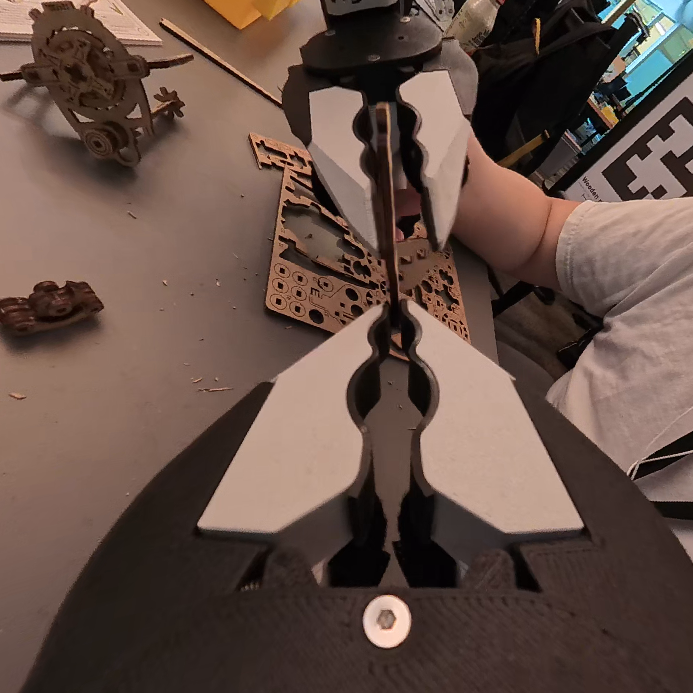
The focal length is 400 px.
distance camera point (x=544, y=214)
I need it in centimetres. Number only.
41.2
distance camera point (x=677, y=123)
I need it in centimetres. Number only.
56.8
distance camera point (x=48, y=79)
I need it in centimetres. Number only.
20.8
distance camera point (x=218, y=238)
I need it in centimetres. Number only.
24.6
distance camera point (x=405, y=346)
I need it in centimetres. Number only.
12.6
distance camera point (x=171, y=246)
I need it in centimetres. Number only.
22.5
